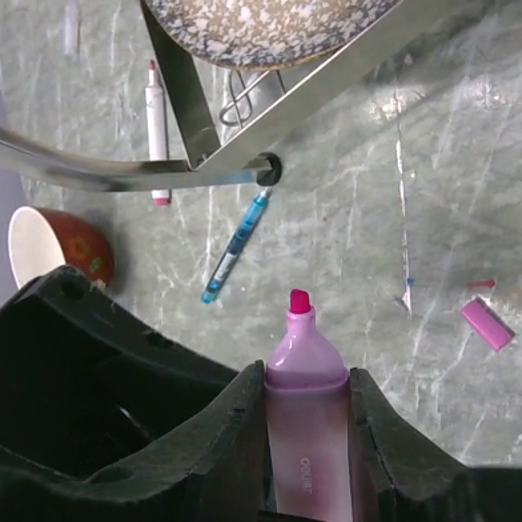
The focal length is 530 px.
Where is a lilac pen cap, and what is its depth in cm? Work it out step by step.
Pixel: (485, 322)
Edges: (468, 304), (506, 343)
Apparent size = √((506 − 468)² + (343 − 304)²) = 54 px
Real size ≈ 3.0 cm
Depth = focal length × real size ÷ apparent size = 530 × 3.0 ÷ 54 = 29.4 cm
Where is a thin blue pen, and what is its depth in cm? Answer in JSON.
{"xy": [240, 239], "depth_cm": 39.5}
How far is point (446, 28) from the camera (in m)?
0.27
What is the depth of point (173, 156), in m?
0.43
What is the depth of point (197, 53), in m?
0.29
